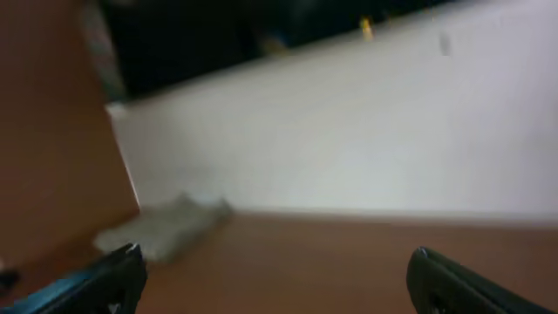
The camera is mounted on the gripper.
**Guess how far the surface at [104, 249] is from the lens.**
Roughly 72.2 centimeters.

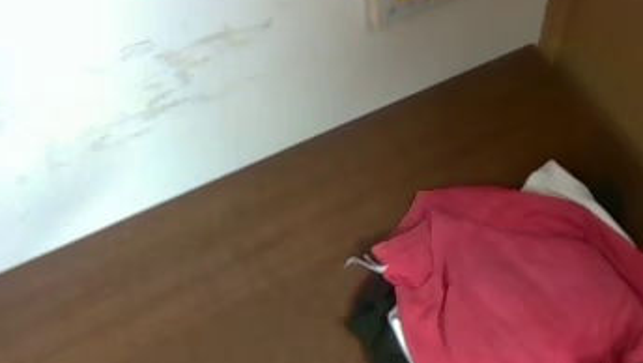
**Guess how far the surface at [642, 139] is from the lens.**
Roughly 65.9 centimeters.

